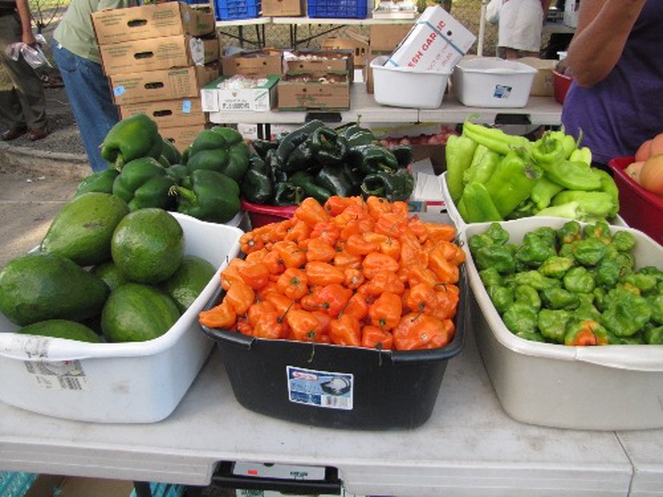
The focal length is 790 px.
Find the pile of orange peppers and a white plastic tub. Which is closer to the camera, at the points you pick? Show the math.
Pile of orange peppers: at (345, 278), depth: about 120.3 cm
White plastic tub: at (492, 82), depth: about 264.1 cm
Depths: 120.3 < 264.1
Answer: pile of orange peppers
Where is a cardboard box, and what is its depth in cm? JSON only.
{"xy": [158, 53], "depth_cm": 302.4}
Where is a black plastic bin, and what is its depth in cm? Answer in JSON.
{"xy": [336, 378], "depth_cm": 112.0}
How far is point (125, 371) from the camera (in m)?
1.134
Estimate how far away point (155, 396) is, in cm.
115.9
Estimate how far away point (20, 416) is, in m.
1.211
